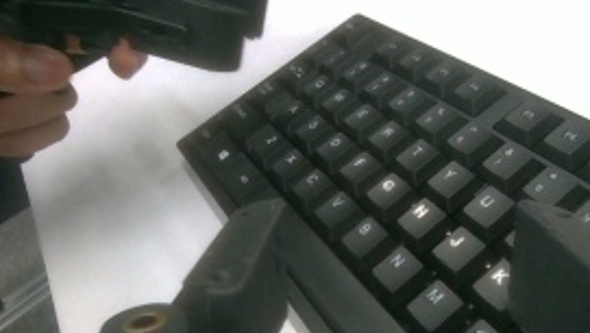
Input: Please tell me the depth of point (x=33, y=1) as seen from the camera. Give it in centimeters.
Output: 16.3
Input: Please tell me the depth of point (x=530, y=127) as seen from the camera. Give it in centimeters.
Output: 16.9
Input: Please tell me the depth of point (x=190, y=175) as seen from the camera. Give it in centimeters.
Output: 26.4
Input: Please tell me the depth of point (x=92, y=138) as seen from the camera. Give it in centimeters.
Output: 32.6
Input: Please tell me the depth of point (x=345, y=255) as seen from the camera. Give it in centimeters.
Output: 17.1
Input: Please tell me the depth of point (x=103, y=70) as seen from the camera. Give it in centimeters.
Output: 38.8
